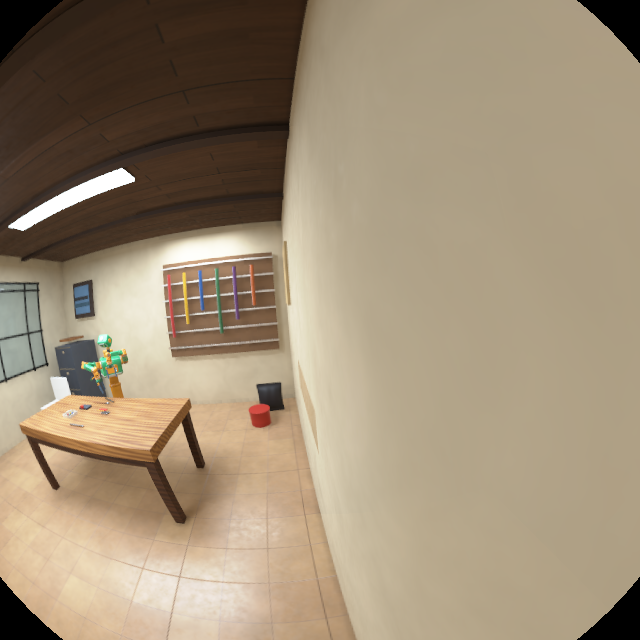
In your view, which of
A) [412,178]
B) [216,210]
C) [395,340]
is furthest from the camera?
[216,210]

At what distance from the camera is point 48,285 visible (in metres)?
2.482

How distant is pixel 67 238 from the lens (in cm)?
194.4

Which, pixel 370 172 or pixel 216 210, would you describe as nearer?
pixel 370 172

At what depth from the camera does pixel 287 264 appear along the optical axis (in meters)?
2.323

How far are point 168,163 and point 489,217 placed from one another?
2.177 m

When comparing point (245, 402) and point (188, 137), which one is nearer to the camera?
point (188, 137)

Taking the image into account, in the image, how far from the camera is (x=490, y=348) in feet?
0.384

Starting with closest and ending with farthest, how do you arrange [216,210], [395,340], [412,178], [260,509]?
[412,178], [395,340], [260,509], [216,210]

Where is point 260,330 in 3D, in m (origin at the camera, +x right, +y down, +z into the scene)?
(-0.882, 0.156, 3.592)

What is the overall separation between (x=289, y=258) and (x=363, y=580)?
2.070 meters

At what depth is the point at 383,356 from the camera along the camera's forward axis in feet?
0.913

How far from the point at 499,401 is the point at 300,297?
120.2 cm

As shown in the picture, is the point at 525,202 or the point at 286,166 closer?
the point at 525,202

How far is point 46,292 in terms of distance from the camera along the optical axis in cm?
243.5

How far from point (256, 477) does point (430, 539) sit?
232.1 cm

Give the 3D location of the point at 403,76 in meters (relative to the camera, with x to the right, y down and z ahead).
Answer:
(0.074, -0.216, 0.134)

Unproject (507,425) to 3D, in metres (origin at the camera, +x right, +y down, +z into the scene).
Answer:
(0.104, 0.058, 0.100)

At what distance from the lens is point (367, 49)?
0.167 m

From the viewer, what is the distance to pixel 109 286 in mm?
3136

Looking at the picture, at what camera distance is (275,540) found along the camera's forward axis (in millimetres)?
1234

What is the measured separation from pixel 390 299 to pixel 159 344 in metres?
4.157

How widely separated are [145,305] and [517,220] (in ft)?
14.259
